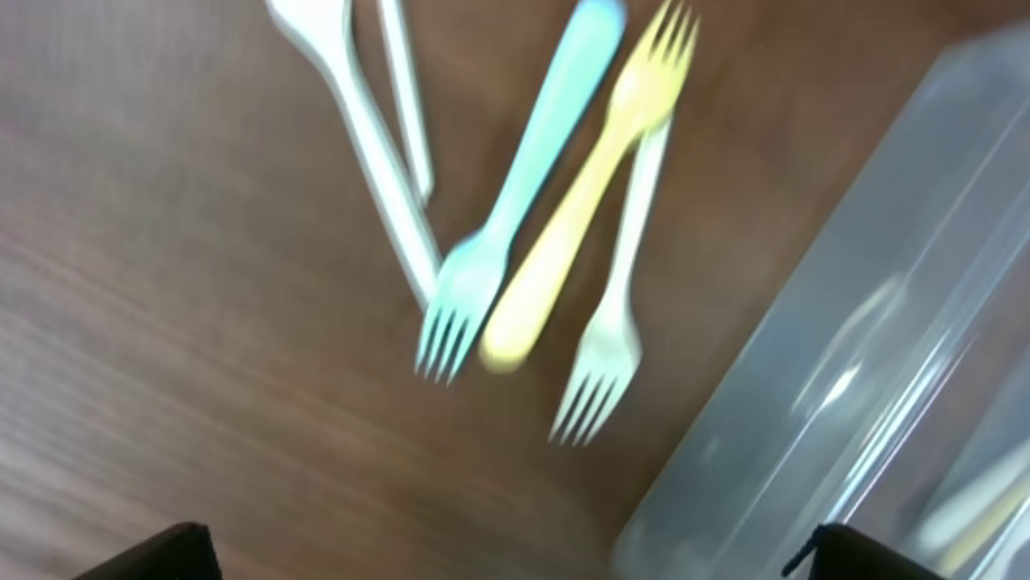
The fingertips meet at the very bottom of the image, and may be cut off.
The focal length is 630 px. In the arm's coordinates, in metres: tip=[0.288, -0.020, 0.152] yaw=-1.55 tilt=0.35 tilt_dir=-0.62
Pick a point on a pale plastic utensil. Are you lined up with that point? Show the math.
Pale plastic utensil: pixel (474, 265)
Where the gripper would land: (427, 341)
Offset right in the picture ~ 0.019 m
Offset up in the picture ~ 0.032 m
Picture right, in the arm's axes = (cos(yaw), sin(yaw)) = (cos(-1.55), sin(-1.55)) = (0.021, -1.000)
Picture up, in the arm's axes = (-sin(yaw), cos(yaw)) = (1.000, 0.021)
Move = offset right * picture right + offset up * picture up = 0.019 * (0.021, -1.000) + 0.032 * (1.000, 0.021) = (0.032, -0.018) m
New position = tip + move = (0.288, -0.020) + (0.032, -0.018) = (0.320, -0.038) m
Length of the move = sqrt(0.032**2 + (-0.018)**2) = 0.037 m
Lined up (within 0.02 m)? 0.037 >= 0.02, so no
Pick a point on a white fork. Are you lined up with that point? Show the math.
White fork: pixel (607, 352)
Where the gripper would land: (427, 341)
Offset right in the picture ~ 0.077 m
Offset up in the picture ~ -0.007 m
Picture right, in the arm's axes = (cos(yaw), sin(yaw)) = (cos(-1.55), sin(-1.55)) = (0.021, -1.000)
Picture up, in the arm's axes = (-sin(yaw), cos(yaw)) = (1.000, 0.021)
Move = offset right * picture right + offset up * picture up = 0.077 * (0.021, -1.000) + (-0.007) * (1.000, 0.021) = (-0.005, -0.077) m
New position = tip + move = (0.288, -0.020) + (-0.005, -0.077) = (0.283, -0.097) m
Length of the move = sqrt((-0.005)**2 + (-0.077)**2) = 0.077 m
Lined up (within 0.02 m)? 0.077 >= 0.02, so no
